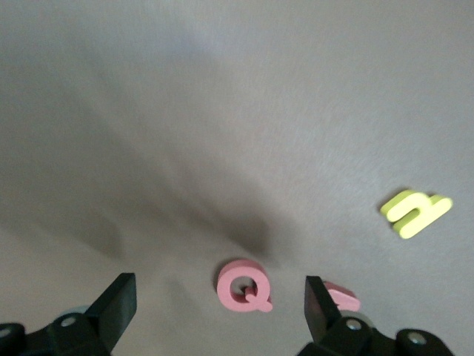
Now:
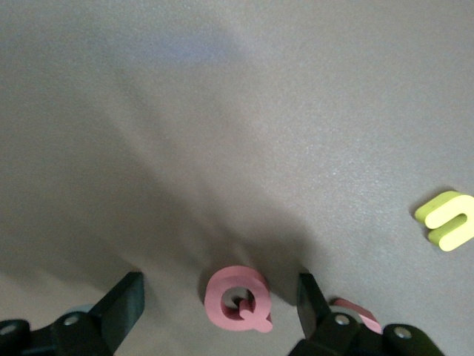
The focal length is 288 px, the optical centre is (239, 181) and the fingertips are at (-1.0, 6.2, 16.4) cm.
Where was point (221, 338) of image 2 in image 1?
[232, 318]
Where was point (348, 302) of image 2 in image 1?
[333, 285]
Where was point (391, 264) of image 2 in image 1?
[365, 251]
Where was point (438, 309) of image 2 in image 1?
[407, 286]
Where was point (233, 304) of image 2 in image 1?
[240, 291]
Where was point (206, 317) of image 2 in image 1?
[218, 301]
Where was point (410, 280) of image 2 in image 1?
[381, 264]
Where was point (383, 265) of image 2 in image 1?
[358, 252]
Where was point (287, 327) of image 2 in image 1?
[285, 307]
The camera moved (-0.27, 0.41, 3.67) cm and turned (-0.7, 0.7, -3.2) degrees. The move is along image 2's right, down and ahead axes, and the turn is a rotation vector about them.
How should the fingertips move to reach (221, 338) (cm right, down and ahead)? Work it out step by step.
Match in image 1: (232, 318)
Lens distortion: small
Without the rotation = (232, 318) rotated by (0.7, -0.7, 3.2) degrees = (221, 313)
Disparity in y = 313 - 338 = -25 px
Pixels from centre = 313 - 181 = 132 px
Depth = (focal length * move down - pixels from centre * move ahead) / disparity = (288 * 0.41 - 132 * 3.67) / (-25) = (118.08 - 484.44) / (-25) = -366.36 / (-25) = 14.7 cm
Right of the camera = (x - centre x) * depth / focal length = (221 - 239) * 14.7 / 288 = -0.9 cm
Down from the camera = (y - centre y) * depth / focal length = (338 - 181) * 14.7 / 288 = 8.0 cm
From the fingertips = (right, down, depth) - fingertips = (-0.9, 8.0, 14.7) - (-1.0, 6.2, 16.4) = (0.1, 1.8, -1.7) cm
Between the fingers? maybe
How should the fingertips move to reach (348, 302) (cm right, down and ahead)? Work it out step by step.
Match in image 1: (333, 285)
Lens distortion: small
Without the rotation = (333, 285) rotated by (0.7, -0.7, 3.2) degrees = (323, 286)
Disparity in x = 323 - 348 = -25 px
Pixels from centre = 323 - 239 = 84 px
Depth = (focal length * move right - pixels from centre * move ahead) / disparity = (288 * (-0.27) - 84 * 3.67) / (-25) = (-77.76 - 308.28) / (-25) = -386.04 / (-25) = 15.4 cm
Right of the camera = (x - centre x) * depth / focal length = (348 - 239) * 15.4 / 288 = 5.8 cm
Down from the camera = (y - centre y) * depth / focal length = (302 - 181) * 15.4 / 288 = 6.5 cm
From the fingertips = (right, down, depth) - fingertips = (5.8, 6.5, 15.4) - (-1.0, 6.2, 16.4) = (6.8, 0.3, -1.0) cm
Between the fingers? no
